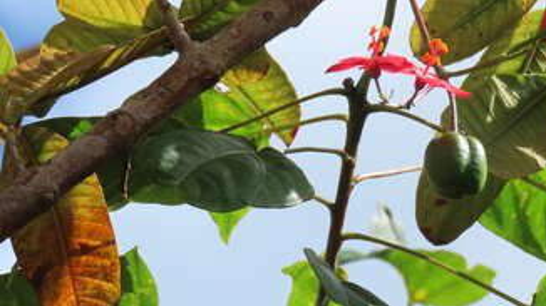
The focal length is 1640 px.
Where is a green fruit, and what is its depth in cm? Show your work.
Position in the image: (456, 164)
Edges: (439, 134), (473, 193)
Apparent span = √((473 − 439)² + (193 − 134)²) = 68 px
Physical span ≈ 2.2 cm
Distance from the camera = focal length × physical span ÷ apparent span = 1640 × 2.2 ÷ 68 = 53.1 cm
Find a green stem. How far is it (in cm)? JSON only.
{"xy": [439, 265], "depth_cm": 63.5}
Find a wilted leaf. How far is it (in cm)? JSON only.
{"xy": [71, 255], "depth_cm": 56.3}
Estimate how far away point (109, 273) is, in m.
0.564
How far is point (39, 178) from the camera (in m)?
0.514
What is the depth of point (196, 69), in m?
0.550
